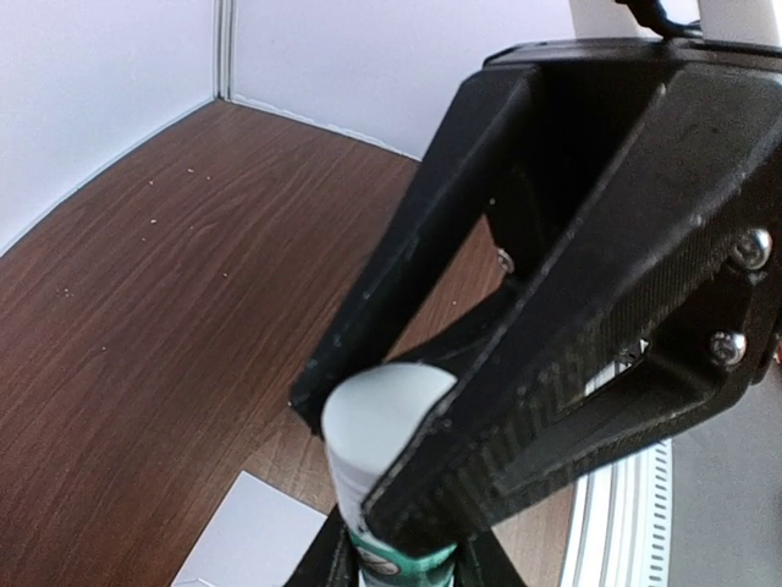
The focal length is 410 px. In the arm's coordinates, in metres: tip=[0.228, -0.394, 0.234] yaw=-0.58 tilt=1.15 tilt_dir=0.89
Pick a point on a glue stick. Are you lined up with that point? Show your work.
Glue stick: at (379, 406)
Spot straight below the gripper: (405, 520)
Gap right in the image ≈ -0.014 m
Gap up in the image ≈ 0.007 m
Image right, in the arm's axes = (cos(yaw), sin(yaw)) = (cos(-0.58), sin(-0.58)) = (0.836, -0.548)
Image up, in the arm's axes = (-sin(yaw), cos(yaw)) = (0.548, 0.836)
Move = gap right × image right + gap up × image up = -0.014 × (0.836, -0.548) + 0.007 × (0.548, 0.836) = (-0.008, 0.014) m
New position = tip + move = (0.228, -0.394) + (-0.008, 0.014) = (0.220, -0.380) m
Distance to move = √((-0.008)² + 0.014²) = 0.016 m
Lined up (within 0.02 m)? 0.016 < 0.02, so yes
